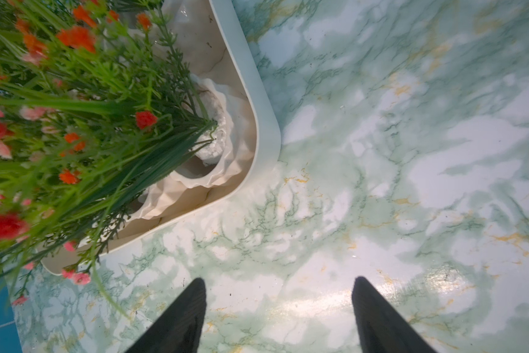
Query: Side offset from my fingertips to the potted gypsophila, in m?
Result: Left: 0.098 m.
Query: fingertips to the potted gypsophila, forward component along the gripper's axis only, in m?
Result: 0.044 m.
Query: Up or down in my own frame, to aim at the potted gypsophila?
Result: Up.
